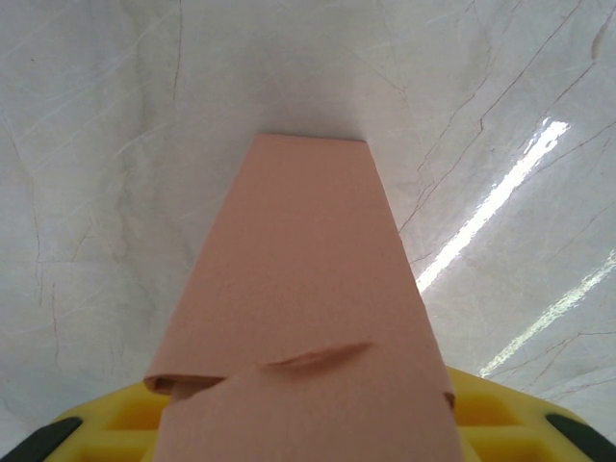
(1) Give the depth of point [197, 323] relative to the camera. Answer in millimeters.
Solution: 62 millimeters.
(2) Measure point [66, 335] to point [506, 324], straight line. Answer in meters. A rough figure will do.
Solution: 0.22 meters.
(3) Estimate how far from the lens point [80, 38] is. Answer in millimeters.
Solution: 124 millimeters.
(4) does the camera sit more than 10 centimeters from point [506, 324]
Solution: Yes.
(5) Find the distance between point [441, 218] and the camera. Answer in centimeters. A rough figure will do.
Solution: 15 centimeters.
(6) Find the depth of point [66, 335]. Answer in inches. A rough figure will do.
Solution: 8 inches.
